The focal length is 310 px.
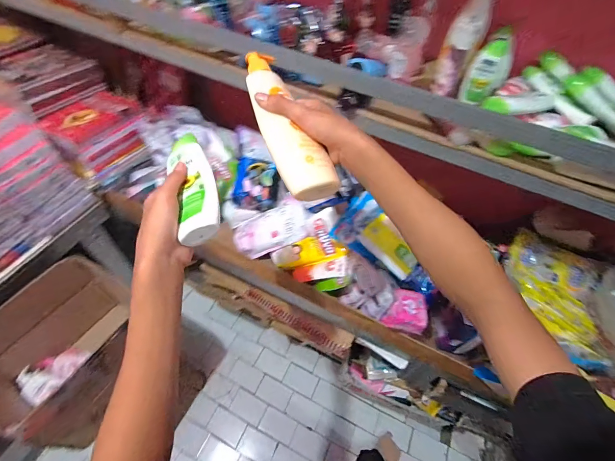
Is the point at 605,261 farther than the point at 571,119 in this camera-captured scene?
Yes

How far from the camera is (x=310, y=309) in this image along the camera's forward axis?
894mm

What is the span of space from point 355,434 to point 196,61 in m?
1.46

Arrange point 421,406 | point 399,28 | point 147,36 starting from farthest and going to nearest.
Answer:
point 421,406 → point 147,36 → point 399,28

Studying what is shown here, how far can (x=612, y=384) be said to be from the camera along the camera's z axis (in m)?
0.67

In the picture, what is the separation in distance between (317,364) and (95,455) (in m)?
1.26

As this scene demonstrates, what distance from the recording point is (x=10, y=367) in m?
0.86

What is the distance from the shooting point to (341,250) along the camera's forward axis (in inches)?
32.56

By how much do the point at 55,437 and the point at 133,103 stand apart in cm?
90.2

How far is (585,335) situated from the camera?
700 mm

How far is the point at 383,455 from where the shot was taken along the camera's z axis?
1296 millimetres

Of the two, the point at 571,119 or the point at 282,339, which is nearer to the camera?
the point at 571,119

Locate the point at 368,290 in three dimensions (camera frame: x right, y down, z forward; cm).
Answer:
(14.4, 14.3, 74.5)

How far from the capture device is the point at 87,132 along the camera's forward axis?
0.94 meters

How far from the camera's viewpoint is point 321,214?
0.84 m

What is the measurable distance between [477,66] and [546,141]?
0.710ft

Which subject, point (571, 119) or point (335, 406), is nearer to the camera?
point (571, 119)

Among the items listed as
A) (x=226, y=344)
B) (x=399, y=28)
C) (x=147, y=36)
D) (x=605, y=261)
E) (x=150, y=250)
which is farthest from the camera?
(x=226, y=344)

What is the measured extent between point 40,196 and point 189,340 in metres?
0.87

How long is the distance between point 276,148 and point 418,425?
1.44 m

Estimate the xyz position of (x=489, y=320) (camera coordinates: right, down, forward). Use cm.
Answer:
(18.9, 9.4, 32.8)

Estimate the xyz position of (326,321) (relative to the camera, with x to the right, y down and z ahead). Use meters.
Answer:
(0.052, 0.257, 0.892)

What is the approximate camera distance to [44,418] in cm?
65.4
